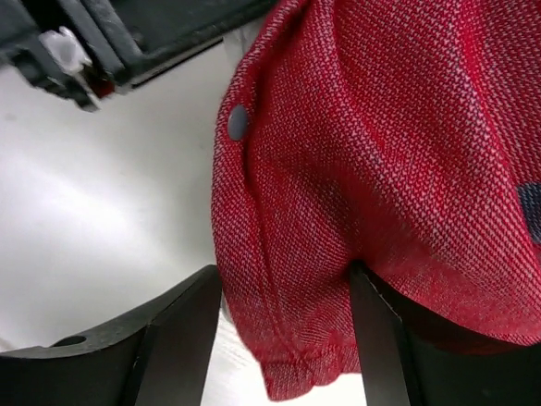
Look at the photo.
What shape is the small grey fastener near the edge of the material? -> Round, like a disc
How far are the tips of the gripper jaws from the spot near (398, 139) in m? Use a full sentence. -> The Euclidean distance from the gripper fingertips to the spot near (398, 139) is 0.069 m.
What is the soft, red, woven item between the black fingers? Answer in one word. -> Cloth
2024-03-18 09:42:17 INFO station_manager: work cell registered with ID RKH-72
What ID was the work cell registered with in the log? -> The work cell was registered with ID RKH-72.
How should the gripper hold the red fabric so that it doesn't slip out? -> Pinch a thick fold firmly
